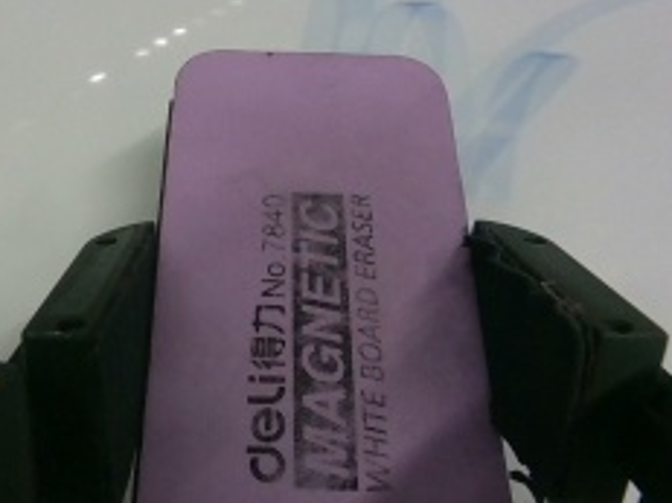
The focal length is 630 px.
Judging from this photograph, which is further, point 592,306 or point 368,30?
point 368,30

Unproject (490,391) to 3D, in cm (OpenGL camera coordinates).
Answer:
(2.0, -1.8, -8.6)

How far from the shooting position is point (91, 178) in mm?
135

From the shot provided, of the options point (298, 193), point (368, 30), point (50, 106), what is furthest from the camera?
point (368, 30)

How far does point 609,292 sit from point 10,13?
154 mm

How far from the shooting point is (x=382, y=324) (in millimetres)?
87

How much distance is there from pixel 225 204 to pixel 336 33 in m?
0.088

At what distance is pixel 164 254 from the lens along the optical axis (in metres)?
0.087

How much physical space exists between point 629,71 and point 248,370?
134 mm

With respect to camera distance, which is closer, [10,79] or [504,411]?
[504,411]

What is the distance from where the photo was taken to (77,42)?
0.152 m

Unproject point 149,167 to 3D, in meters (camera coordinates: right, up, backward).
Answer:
(-0.042, 0.019, -0.138)

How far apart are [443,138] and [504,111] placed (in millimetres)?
61

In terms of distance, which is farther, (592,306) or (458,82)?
(458,82)

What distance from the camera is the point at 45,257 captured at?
0.412 feet

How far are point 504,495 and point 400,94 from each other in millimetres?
61

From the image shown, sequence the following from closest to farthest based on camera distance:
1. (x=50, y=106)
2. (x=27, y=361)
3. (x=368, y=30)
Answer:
1. (x=27, y=361)
2. (x=50, y=106)
3. (x=368, y=30)

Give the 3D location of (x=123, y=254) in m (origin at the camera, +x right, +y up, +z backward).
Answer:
(-0.028, 0.000, -0.082)

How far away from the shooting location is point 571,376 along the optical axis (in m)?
0.072

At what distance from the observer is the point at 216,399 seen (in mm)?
79

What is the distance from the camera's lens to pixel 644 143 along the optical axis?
0.514 feet

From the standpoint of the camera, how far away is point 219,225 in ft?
0.294
